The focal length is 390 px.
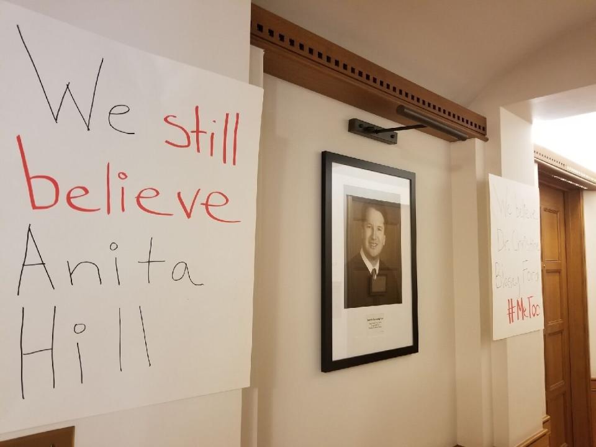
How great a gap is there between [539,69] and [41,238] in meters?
1.64

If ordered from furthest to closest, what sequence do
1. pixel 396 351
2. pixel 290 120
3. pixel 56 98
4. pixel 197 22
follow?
pixel 396 351, pixel 290 120, pixel 197 22, pixel 56 98

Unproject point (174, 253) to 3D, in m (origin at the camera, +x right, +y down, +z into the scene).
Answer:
(-0.20, 0.05, 0.64)

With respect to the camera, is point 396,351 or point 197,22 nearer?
point 197,22

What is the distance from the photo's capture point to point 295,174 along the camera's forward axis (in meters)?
1.04

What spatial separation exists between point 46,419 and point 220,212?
38 cm

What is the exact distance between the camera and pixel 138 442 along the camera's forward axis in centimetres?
62

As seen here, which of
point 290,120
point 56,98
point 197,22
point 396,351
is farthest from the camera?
point 396,351

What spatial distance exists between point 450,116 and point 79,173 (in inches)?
49.4

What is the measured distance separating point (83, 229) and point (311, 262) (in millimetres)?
612

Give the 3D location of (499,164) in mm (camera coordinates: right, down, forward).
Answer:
(770, -224, 1508)

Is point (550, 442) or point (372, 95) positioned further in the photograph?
point (550, 442)

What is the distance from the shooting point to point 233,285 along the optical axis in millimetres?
700

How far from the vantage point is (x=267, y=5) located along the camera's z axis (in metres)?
0.97

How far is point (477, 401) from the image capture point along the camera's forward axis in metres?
1.42

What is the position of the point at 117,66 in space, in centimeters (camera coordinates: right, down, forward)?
(-27, -24, 60)

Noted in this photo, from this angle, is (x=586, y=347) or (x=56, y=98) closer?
(x=56, y=98)

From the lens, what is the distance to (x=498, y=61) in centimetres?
146

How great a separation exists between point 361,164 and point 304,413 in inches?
27.9

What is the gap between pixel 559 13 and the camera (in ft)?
4.21

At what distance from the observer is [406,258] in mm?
1312

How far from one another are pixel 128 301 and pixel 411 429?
1085mm

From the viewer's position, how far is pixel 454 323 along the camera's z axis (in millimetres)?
1507
